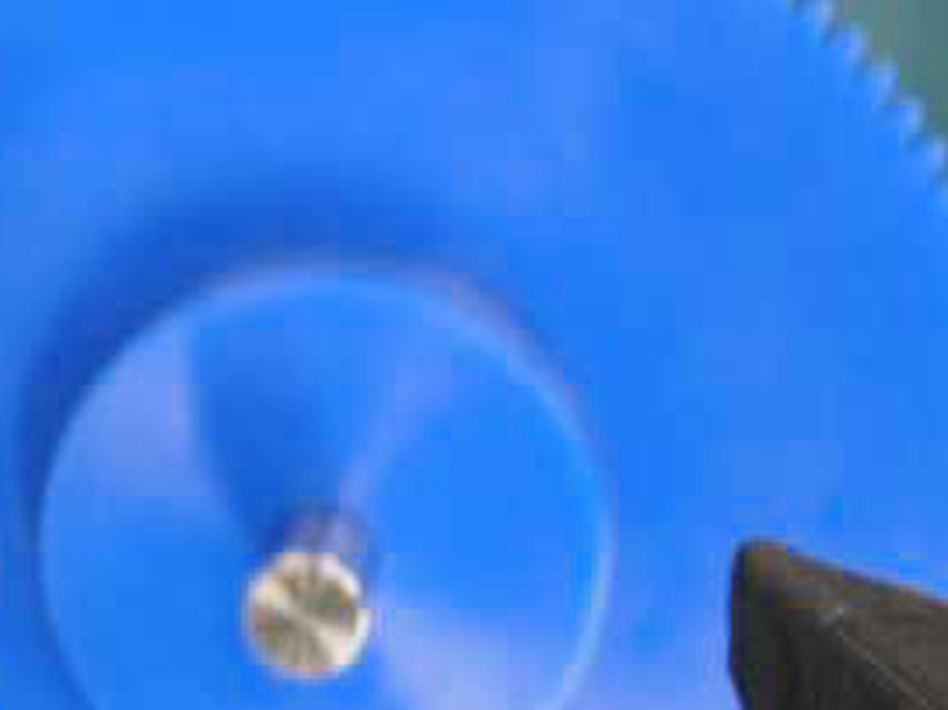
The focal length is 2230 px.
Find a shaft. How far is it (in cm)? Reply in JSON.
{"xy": [313, 610], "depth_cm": 21.6}
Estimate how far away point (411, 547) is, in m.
0.232
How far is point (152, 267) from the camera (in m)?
0.233
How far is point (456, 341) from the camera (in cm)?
22.8
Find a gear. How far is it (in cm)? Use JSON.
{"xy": [379, 110], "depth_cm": 22.8}
